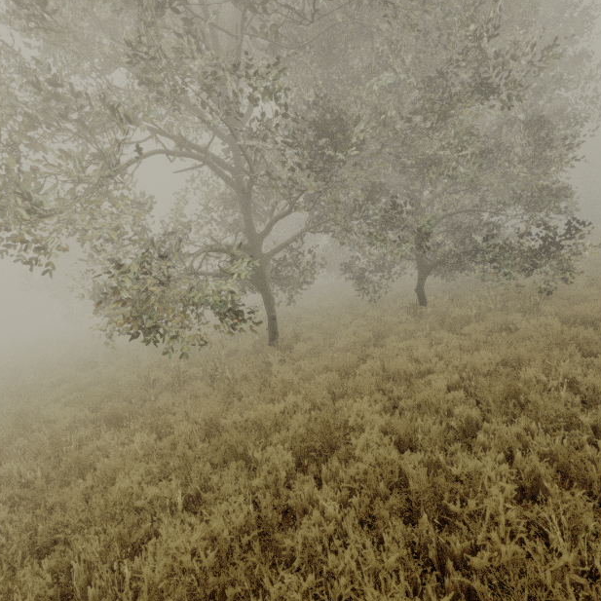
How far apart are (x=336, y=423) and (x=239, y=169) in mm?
8812

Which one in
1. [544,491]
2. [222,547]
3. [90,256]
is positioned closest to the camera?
[222,547]

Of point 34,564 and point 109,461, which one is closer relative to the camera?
point 34,564

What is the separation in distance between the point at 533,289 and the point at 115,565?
13577 millimetres

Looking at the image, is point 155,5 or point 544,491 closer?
point 544,491

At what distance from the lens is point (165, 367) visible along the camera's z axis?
10398mm

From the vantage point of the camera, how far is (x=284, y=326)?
1349 cm

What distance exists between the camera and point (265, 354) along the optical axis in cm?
967

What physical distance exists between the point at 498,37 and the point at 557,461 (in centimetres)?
1180

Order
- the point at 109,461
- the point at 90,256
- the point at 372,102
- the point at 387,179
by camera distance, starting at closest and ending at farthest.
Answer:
the point at 109,461, the point at 372,102, the point at 90,256, the point at 387,179

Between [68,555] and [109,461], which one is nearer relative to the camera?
[68,555]

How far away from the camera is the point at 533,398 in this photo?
4.29 meters

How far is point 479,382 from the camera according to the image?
5.33 m

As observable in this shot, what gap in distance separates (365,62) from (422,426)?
12.7 m

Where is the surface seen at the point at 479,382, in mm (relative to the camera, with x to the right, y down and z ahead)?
(3075, 1403, 5331)

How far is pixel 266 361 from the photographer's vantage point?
9431mm

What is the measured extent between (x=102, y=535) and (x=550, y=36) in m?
20.5

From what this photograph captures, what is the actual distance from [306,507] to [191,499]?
167 cm

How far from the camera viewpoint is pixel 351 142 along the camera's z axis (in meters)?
7.67

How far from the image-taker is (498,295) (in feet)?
36.7

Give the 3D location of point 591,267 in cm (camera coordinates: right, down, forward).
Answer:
(1293, -147, 1373)

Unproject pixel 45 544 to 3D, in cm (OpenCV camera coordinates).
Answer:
(-308, 295, 380)
